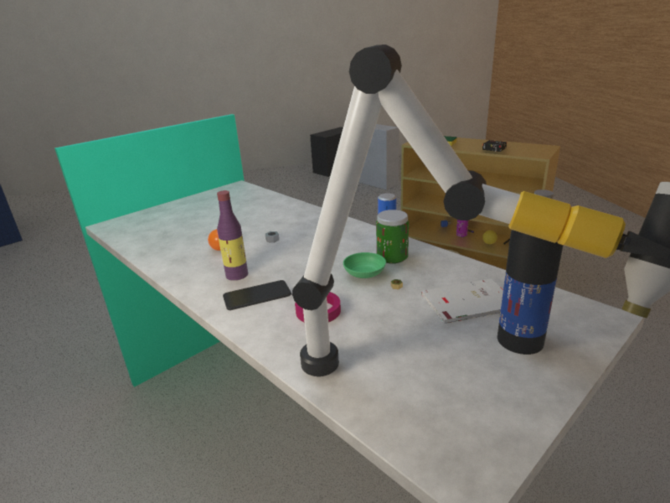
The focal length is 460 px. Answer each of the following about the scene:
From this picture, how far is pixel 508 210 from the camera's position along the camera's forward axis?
2.053ft

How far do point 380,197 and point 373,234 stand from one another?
14.2cm

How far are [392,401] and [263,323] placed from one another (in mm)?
358

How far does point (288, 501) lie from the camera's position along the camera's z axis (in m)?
1.407

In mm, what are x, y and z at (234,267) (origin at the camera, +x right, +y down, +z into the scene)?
(-259, 40, 1174)

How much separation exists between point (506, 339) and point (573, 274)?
6.247 feet

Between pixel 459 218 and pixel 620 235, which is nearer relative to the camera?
pixel 620 235

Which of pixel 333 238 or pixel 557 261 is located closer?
pixel 333 238

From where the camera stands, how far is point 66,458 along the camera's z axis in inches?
62.86

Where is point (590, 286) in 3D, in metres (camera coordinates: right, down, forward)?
(1.341, 0.183, 2.404)

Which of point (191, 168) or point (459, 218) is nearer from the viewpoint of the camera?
point (459, 218)

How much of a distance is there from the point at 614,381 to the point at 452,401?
136.5 centimetres

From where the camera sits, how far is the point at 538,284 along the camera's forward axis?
0.807 m

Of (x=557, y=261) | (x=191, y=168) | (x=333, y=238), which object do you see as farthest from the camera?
(x=191, y=168)

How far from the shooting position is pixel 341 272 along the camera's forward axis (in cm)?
120.3

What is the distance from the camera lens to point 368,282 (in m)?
1.146

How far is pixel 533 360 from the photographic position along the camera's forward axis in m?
0.860

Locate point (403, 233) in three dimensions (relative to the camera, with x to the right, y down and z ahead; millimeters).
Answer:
(178, -47, 1190)

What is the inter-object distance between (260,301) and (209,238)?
344 mm

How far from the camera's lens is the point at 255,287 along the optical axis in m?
1.140

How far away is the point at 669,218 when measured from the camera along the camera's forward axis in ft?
1.835

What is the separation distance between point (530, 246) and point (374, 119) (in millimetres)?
362

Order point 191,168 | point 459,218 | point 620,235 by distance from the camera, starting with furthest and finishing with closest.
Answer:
point 191,168 > point 459,218 > point 620,235
